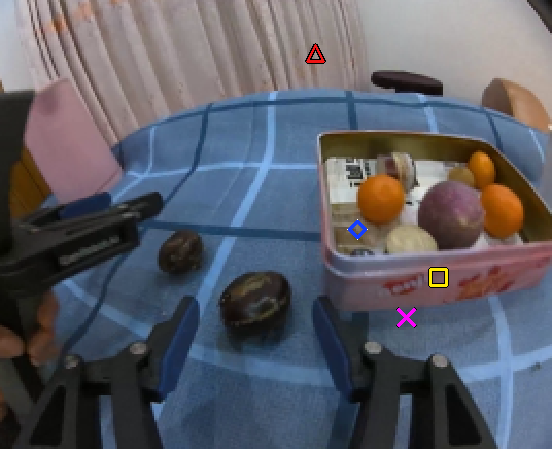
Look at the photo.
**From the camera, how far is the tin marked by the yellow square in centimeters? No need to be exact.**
10 cm.

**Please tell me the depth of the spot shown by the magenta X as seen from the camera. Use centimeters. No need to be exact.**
12 cm.

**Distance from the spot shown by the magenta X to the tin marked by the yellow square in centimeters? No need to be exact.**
3 cm.

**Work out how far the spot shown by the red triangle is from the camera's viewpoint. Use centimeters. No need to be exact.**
146 cm.

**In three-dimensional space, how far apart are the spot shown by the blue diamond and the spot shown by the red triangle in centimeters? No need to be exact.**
183 cm.

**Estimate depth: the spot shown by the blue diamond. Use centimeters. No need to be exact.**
18 cm.

